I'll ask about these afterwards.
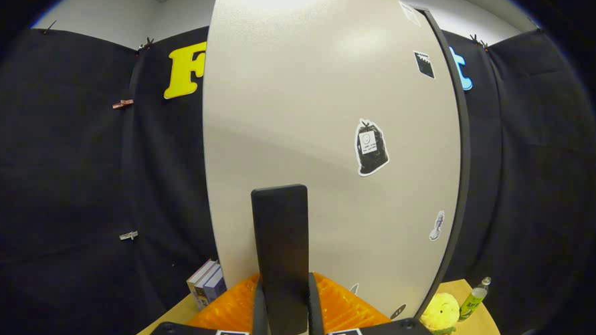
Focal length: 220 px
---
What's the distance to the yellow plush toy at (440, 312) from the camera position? 0.383 m
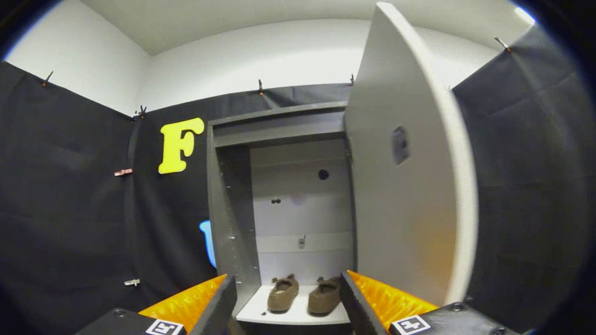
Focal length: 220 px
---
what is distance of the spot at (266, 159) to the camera 0.777 m
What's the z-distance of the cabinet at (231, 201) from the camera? 0.583 m
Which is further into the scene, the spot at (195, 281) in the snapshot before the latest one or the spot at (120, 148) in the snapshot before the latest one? The spot at (120, 148) in the snapshot before the latest one
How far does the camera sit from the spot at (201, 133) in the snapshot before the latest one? 0.747 m
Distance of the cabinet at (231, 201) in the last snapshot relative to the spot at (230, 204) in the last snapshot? 0.010 m
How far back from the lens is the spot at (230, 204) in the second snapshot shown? 0.576 m
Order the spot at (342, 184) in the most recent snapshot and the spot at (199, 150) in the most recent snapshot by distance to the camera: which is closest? The spot at (342, 184) in the most recent snapshot
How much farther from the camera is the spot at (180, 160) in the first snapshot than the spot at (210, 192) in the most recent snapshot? 0.271 m
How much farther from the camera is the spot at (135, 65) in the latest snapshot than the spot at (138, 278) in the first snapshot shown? 0.416 m
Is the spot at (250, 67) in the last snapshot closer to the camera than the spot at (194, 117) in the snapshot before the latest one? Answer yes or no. No
